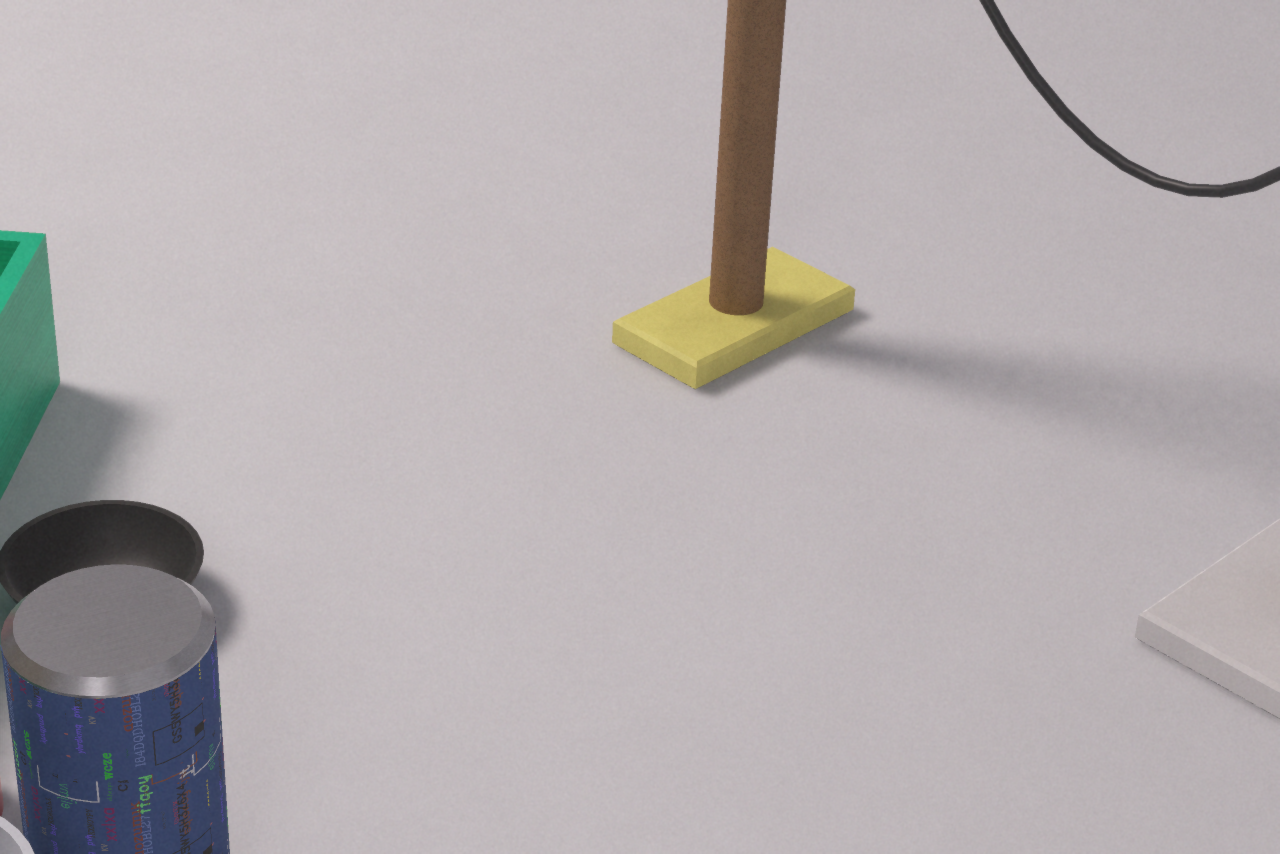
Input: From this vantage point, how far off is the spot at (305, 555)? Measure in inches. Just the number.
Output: 41.1
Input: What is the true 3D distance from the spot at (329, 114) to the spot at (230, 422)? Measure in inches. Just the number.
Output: 12.0
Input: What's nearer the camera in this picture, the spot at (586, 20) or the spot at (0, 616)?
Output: spot at (0, 616)
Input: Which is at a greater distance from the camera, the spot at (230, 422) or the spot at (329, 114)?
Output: spot at (329, 114)
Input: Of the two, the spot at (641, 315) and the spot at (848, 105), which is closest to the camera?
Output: spot at (641, 315)
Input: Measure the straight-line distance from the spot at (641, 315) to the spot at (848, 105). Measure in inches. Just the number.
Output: 11.2
